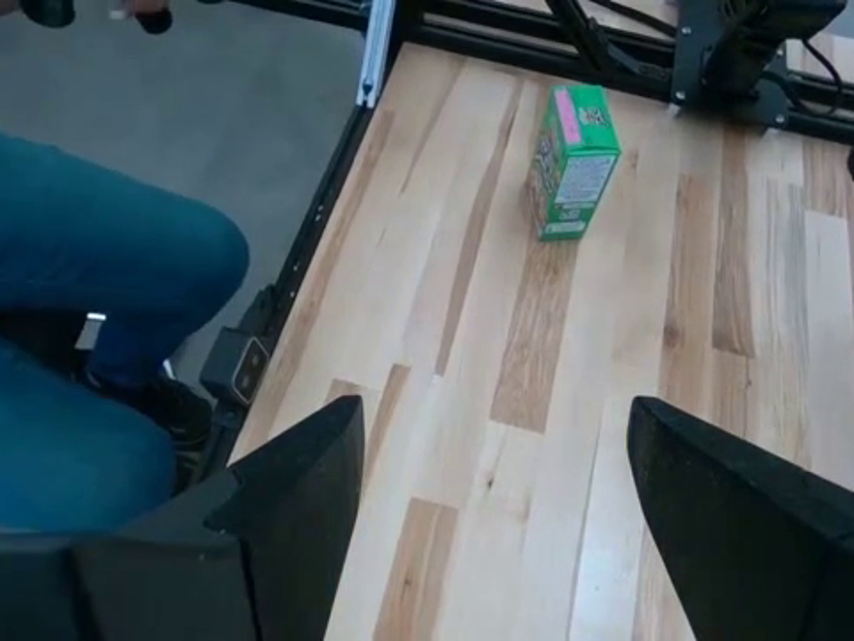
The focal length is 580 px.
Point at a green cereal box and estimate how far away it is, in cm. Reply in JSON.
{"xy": [579, 150], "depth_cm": 44.2}
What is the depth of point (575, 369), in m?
0.49
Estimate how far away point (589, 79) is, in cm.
64.0
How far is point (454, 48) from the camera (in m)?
0.65
